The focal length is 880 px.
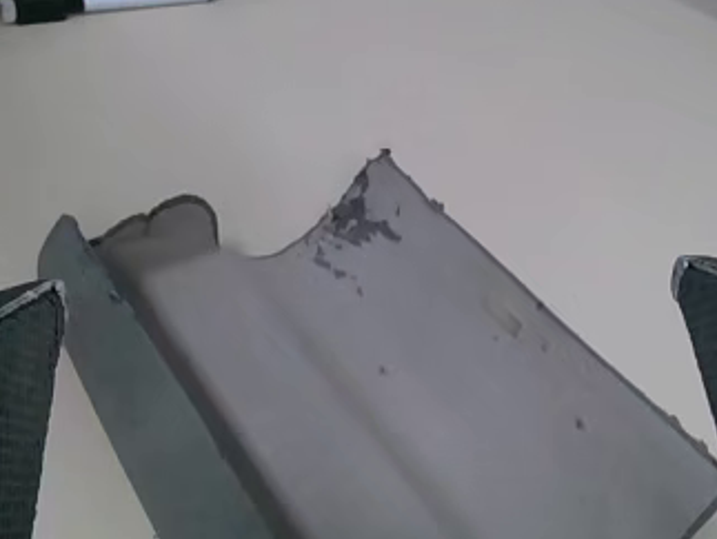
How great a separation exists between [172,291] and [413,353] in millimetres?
75

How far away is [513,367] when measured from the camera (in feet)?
0.81

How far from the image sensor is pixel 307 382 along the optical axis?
0.25 meters

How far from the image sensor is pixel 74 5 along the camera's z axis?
0.41 meters

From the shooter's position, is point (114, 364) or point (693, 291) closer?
point (693, 291)

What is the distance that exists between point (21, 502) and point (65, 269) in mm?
160

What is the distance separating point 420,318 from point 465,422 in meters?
0.04

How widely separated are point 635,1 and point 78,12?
12.88 inches

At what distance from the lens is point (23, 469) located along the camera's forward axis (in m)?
0.08

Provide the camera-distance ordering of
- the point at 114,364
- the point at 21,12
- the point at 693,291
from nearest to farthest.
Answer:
the point at 693,291 → the point at 114,364 → the point at 21,12

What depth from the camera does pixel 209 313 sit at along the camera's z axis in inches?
10.32

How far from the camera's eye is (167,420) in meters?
0.20

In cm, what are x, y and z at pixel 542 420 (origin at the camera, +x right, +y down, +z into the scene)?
(4.8, 4.0, 23.7)

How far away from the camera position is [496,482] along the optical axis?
239 millimetres

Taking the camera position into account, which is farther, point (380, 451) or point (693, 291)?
point (380, 451)

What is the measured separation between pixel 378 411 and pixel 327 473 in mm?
30

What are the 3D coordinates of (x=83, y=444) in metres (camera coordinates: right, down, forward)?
(-0.072, 0.046, 0.227)

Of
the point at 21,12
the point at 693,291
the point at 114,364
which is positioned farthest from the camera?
the point at 21,12

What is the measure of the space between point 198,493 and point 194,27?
0.29 m

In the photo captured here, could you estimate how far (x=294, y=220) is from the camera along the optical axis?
1.038 ft

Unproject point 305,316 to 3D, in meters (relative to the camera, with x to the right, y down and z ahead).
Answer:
(-0.017, 0.014, 0.275)

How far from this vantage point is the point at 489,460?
0.798 feet
